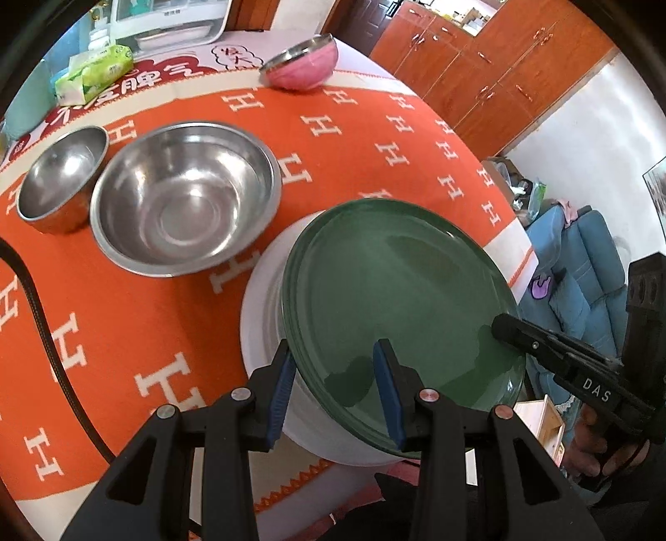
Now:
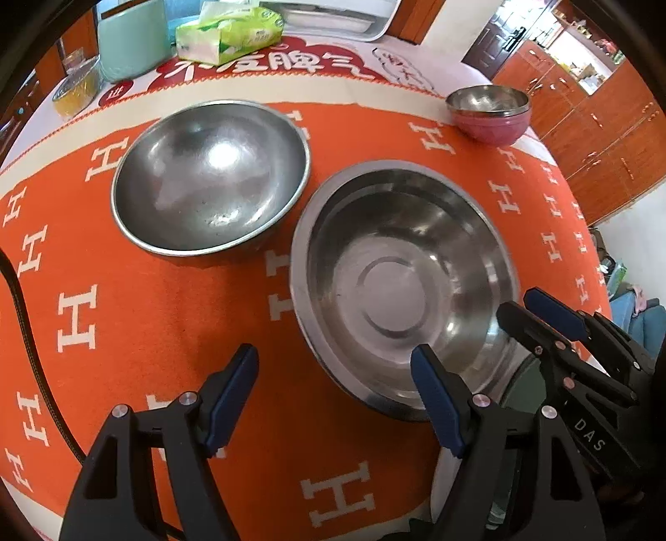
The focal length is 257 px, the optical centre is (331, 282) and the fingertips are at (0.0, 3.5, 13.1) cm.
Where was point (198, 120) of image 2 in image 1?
[55, 150]
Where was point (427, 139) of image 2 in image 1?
[236, 103]
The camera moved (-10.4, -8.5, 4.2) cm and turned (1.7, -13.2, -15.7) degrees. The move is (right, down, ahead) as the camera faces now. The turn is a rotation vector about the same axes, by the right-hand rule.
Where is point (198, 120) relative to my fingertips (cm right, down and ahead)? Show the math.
Match in image 1: (55, 150)
Lens distortion: too large to triangulate
Depth: about 12.2 cm
Right of the camera: about -8.4 cm
Down from the camera: about -10.3 cm
Offset = (right, down, depth) - fingertips = (-8.4, -10.3, 12.2) - (0.0, 3.5, 13.1) = (-8.4, -13.8, -0.9) cm
Is that point where the fingertips would close? no
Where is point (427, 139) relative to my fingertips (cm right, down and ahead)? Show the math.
Match in image 1: (236, 103)
Lens distortion: too large to triangulate
Depth: about 24.5 cm
Right of the camera: about 11.0 cm
Down from the camera: about -16.4 cm
Offset = (right, down, depth) - fingertips = (11.0, -16.4, 24.5) - (0.0, 3.5, 13.1) = (11.0, -19.9, 11.4) cm
Is that point where the fingertips would close? no
